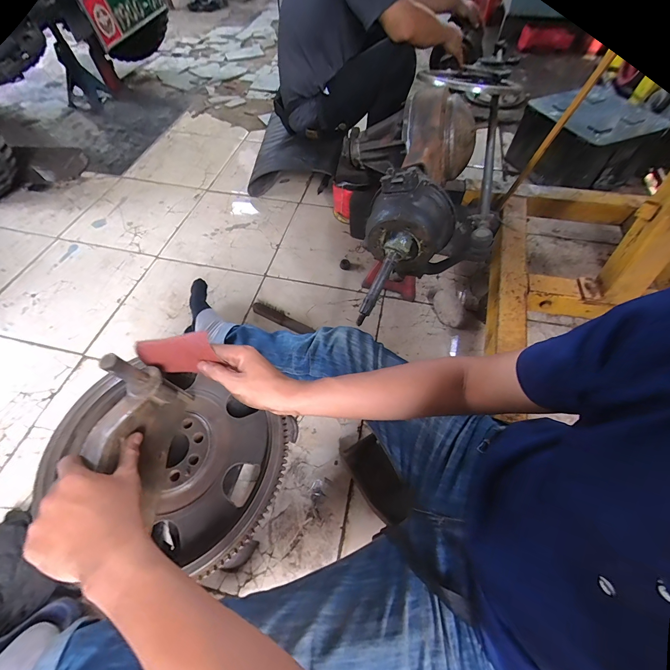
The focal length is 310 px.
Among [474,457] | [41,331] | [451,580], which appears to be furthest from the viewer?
[41,331]

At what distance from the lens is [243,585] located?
613 millimetres

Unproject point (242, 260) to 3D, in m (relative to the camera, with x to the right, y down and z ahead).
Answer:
(-0.321, -0.258, 1.080)

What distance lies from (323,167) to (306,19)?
38.7 cm

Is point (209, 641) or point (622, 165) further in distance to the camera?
point (622, 165)

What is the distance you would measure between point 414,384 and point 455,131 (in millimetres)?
702

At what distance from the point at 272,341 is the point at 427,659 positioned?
590 mm

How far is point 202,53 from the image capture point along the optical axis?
77.27 inches

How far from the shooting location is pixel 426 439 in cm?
51.2

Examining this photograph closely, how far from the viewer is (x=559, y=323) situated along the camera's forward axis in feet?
2.960

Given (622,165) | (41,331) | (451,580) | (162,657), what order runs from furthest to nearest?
(622,165) → (41,331) → (451,580) → (162,657)

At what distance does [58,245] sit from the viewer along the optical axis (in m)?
1.099

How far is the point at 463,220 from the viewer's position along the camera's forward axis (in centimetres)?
92.4

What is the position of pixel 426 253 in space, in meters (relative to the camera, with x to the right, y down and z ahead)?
(0.195, -0.176, 0.664)

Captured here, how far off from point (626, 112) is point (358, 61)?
3.058ft

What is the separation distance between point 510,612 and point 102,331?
1.100 m

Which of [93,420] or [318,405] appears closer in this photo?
[318,405]

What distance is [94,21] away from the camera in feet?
3.358

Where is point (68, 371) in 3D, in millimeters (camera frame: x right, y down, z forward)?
(-741, 102, 862)

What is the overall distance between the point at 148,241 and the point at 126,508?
1074 mm

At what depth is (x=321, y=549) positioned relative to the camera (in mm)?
641

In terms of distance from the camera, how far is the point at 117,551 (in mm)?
260

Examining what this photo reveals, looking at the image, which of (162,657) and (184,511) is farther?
(184,511)
